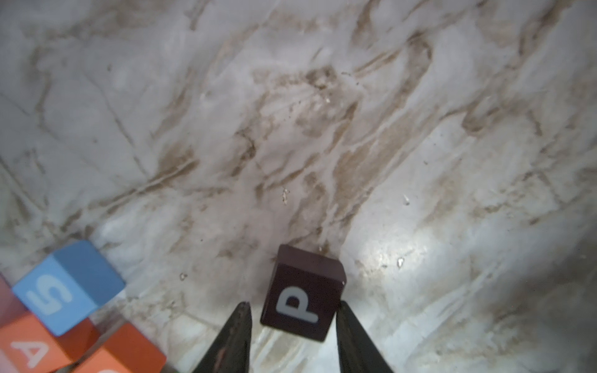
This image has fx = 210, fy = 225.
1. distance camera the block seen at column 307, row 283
3in
